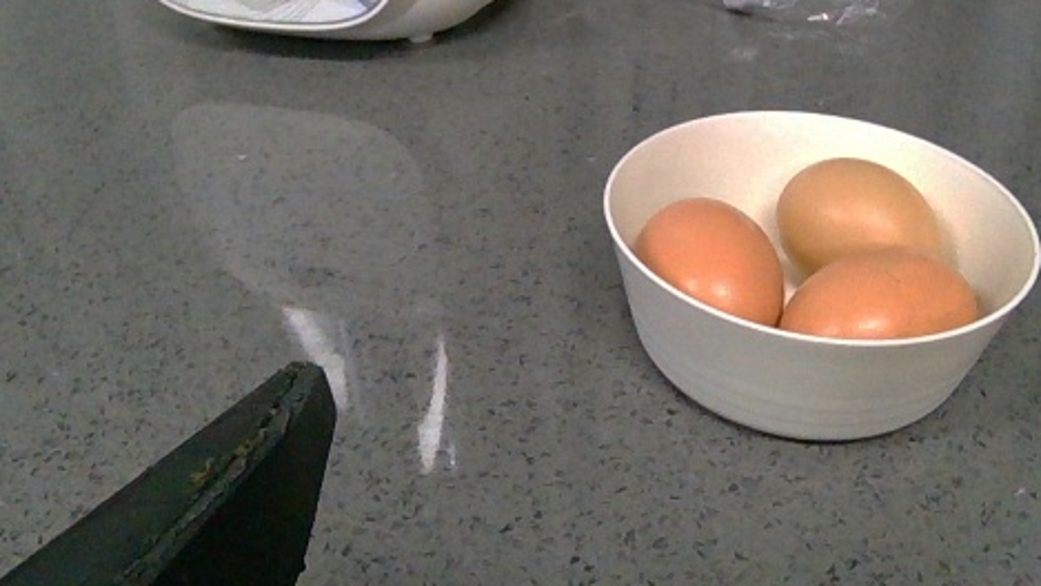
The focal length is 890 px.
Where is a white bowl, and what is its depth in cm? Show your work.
Pixel: (782, 382)
Edges: (622, 275), (1035, 275)
Span in the image = 1035 − 622 = 413 px
Physical span ≈ 10.6 cm
Depth = focal length × physical span ÷ span in the image = 890 × 10.6 ÷ 413 = 22.8 cm
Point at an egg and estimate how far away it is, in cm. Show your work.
Pixel: (698, 243)
Edges: (652, 215), (782, 293)
Span in the image = √((782 − 652)² + (293 − 215)²) = 152 px
Physical span ≈ 4.4 cm
Depth = focal length × physical span ÷ span in the image = 890 × 4.4 ÷ 152 = 25.8 cm
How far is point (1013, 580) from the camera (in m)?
0.20
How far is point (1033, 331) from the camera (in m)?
0.28
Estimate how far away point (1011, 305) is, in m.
0.21
